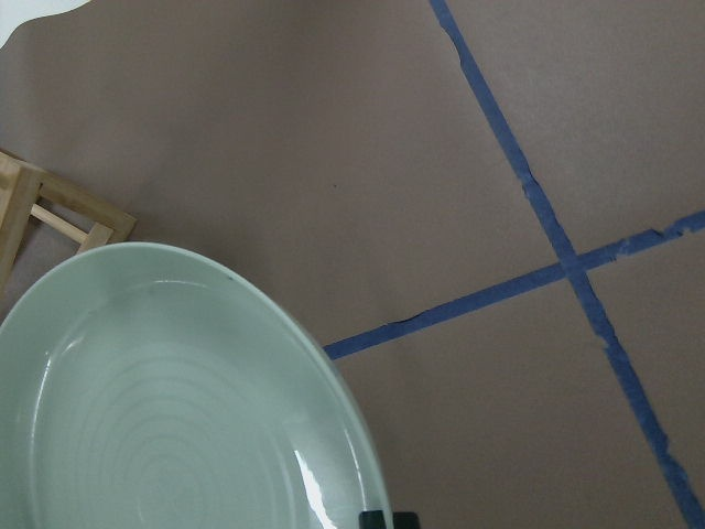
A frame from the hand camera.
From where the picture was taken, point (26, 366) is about 21.3 centimetres away.
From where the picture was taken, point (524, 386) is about 27.4 centimetres away.
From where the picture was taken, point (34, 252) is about 40.4 centimetres away.
